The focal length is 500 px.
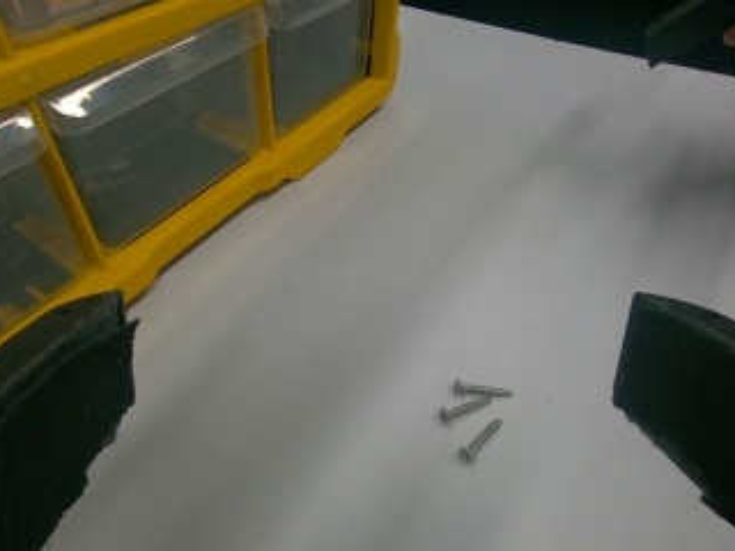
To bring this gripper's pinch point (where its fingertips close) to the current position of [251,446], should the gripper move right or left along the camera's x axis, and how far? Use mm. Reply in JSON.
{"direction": "left", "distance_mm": 46}

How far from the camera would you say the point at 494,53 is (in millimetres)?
456

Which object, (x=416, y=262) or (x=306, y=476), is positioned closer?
(x=306, y=476)

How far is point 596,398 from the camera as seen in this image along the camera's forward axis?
0.711 feet

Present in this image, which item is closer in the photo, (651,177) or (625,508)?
(625,508)

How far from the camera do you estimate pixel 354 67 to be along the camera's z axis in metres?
0.346

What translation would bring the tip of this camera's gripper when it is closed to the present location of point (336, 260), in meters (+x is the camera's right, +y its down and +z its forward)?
(-0.017, -0.015, 0.151)

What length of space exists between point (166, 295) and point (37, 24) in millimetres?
127

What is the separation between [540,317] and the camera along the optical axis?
0.246m

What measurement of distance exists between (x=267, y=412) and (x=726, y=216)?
0.944ft

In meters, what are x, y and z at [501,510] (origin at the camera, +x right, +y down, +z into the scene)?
(0.048, 0.084, 0.182)

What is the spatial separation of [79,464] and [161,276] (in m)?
0.191

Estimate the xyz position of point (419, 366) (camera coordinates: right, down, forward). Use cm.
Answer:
(2.2, 4.0, 22.2)

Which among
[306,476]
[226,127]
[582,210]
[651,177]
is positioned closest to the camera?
[306,476]

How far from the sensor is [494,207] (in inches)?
11.95

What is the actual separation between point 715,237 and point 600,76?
19.8 cm

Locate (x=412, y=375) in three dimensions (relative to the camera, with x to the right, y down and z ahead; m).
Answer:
(0.019, 0.043, 0.219)

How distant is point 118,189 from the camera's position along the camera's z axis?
8.36 inches

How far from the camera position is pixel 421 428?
20.2 centimetres

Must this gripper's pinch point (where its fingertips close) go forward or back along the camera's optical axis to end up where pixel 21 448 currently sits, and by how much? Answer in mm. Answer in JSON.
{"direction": "back", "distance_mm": 55}

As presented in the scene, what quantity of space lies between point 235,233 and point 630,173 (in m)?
0.254

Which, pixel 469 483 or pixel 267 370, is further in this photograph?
pixel 267 370

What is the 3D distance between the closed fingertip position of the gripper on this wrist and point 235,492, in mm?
108

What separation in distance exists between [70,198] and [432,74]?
1.055 feet

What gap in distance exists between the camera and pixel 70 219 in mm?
196

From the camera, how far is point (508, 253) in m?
0.276

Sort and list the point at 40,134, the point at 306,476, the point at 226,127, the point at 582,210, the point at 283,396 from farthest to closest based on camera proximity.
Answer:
the point at 582,210
the point at 226,127
the point at 283,396
the point at 306,476
the point at 40,134
